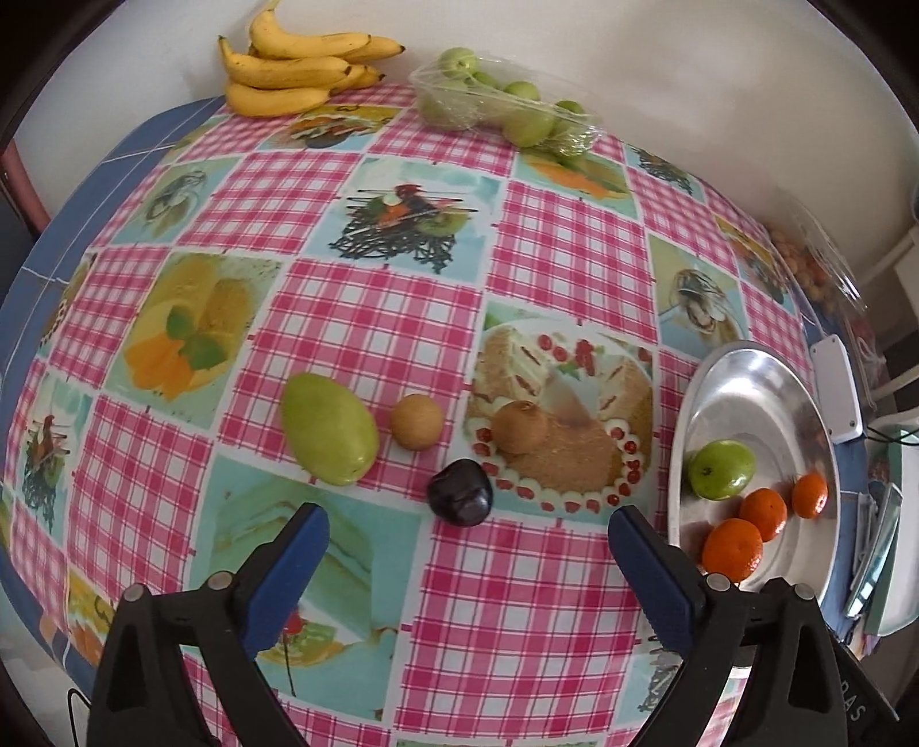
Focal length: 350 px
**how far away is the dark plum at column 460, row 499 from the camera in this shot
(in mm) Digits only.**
142

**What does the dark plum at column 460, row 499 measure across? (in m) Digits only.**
0.028

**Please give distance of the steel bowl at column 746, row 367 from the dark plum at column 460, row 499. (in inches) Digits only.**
8.8

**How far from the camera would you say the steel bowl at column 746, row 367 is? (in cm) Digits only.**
19.5

